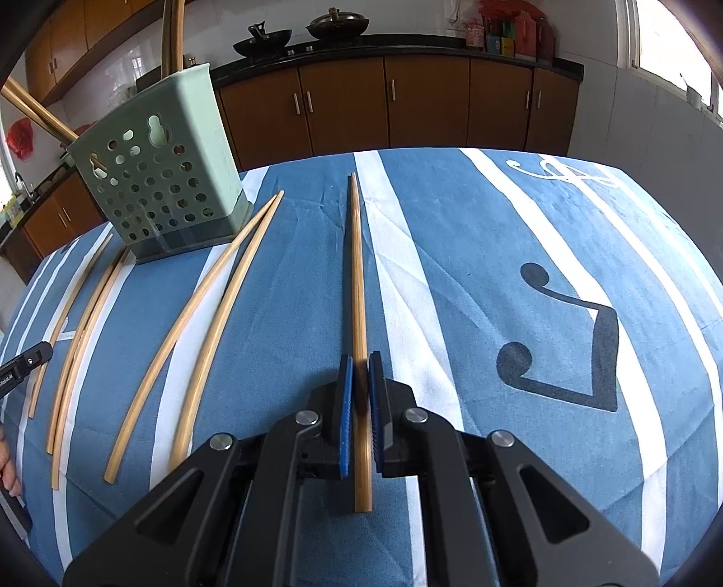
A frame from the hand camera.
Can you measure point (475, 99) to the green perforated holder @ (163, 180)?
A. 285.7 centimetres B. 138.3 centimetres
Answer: B
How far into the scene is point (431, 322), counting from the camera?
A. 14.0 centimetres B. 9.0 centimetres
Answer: A
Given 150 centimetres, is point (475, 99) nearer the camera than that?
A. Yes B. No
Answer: A
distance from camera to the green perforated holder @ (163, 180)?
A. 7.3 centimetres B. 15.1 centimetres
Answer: B
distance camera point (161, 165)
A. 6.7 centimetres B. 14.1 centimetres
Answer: B
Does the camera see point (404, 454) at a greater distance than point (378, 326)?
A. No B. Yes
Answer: A
